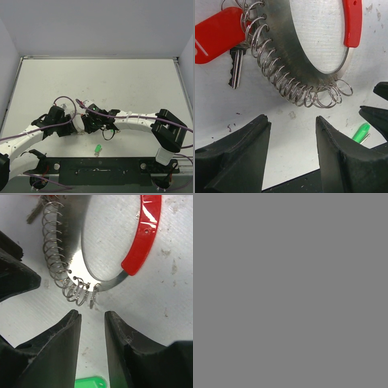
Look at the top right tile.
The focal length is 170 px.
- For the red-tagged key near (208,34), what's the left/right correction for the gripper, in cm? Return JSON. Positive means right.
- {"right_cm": -5.1}
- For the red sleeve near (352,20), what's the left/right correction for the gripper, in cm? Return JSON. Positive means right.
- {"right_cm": 5.4}
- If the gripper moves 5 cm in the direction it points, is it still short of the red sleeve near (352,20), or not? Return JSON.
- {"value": true}
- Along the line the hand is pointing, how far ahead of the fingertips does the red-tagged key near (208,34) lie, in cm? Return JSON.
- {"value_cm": 1.8}
